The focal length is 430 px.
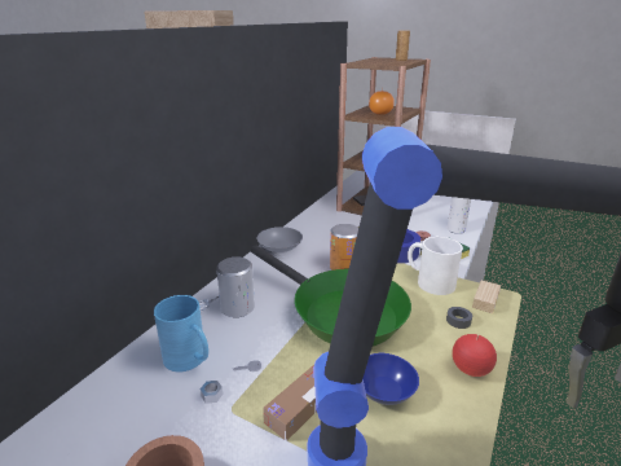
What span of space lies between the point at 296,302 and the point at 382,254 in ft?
1.567

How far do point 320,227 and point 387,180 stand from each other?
2.974 ft

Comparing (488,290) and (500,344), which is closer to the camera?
(500,344)

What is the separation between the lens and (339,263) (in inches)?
41.38

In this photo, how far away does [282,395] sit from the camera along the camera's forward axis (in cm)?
69.1

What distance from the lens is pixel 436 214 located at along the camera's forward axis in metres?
1.394

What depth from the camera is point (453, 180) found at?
0.418 meters

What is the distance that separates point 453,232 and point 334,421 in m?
0.854

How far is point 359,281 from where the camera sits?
0.473 m

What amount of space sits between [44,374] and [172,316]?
286 millimetres

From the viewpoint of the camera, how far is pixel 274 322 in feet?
2.975

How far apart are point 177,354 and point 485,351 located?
0.529m

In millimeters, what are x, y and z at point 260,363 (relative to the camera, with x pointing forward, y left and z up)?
(799, 91, -237)

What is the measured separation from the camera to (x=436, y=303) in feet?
3.180

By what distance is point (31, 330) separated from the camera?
79.6cm

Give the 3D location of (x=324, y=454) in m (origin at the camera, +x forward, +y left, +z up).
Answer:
(0.601, -0.018, -0.302)

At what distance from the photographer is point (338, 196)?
4.551 feet

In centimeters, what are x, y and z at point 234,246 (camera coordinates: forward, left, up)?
(133.4, 23.3, -4.2)

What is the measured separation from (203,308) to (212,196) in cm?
36.6
